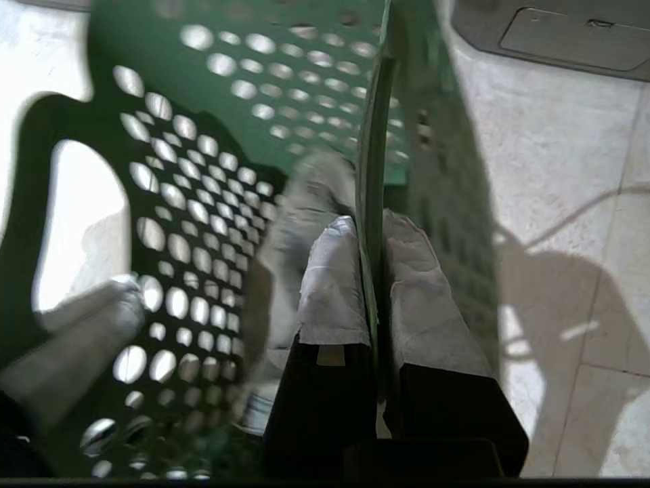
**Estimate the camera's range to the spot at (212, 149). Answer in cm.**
23.4 cm

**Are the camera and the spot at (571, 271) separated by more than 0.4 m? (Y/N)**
Y

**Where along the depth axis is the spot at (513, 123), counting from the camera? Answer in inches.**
23.2 in

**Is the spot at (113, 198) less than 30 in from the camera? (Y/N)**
Y

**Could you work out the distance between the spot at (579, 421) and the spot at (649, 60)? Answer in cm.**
46.9 cm

